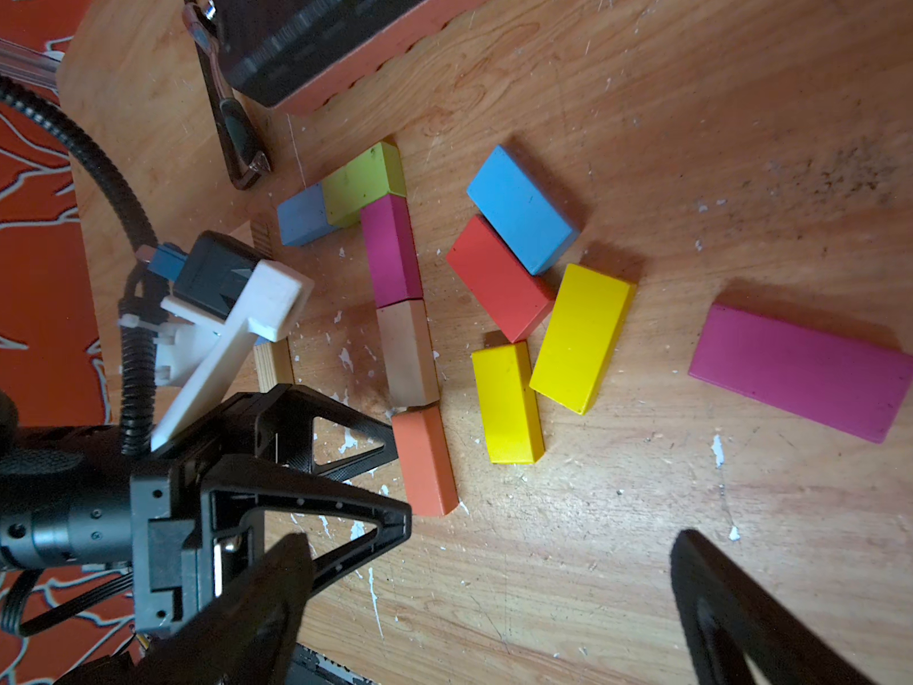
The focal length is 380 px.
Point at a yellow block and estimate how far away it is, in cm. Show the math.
Position in the image: (593, 295)
Edges: (558, 402), (602, 274)
Size in the image = sqrt((602 - 558)^2 + (402 - 274)^2) = 135 px
True size: about 5.9 cm
Distance = focal length * true size / size in the image = 380 * 5.9 / 135 = 16.6 cm
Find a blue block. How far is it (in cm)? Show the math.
Position in the image: (536, 232)
Edges: (480, 170), (559, 258)
Size in the image = sqrt((559 - 480)^2 + (258 - 170)^2) = 118 px
True size: about 6.1 cm
Distance = focal length * true size / size in the image = 380 * 6.1 / 118 = 19.6 cm
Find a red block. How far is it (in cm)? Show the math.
Position in the image: (513, 293)
Edges: (458, 239), (538, 323)
Size in the image = sqrt((538 - 458)^2 + (323 - 239)^2) = 116 px
True size: about 6.3 cm
Distance = focal length * true size / size in the image = 380 * 6.3 / 116 = 20.6 cm
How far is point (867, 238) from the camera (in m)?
0.135
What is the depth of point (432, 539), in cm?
25.9
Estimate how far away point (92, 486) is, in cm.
16.4
